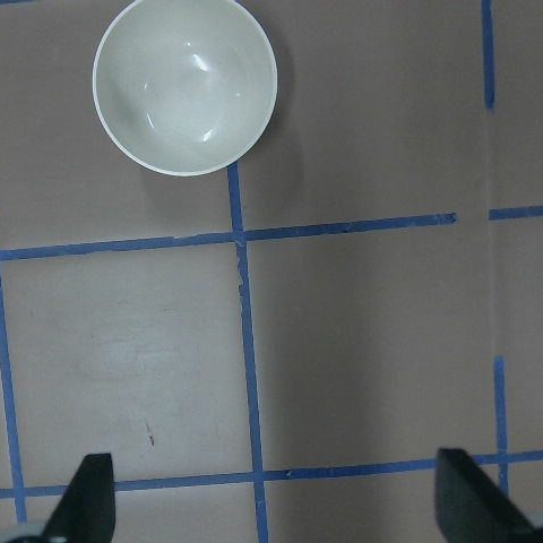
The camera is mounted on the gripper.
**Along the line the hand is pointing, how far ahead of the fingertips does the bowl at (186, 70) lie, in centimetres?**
35.2

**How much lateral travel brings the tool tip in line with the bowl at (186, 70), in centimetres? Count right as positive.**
-5.4

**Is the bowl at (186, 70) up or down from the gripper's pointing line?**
up

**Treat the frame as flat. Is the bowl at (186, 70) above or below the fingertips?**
above

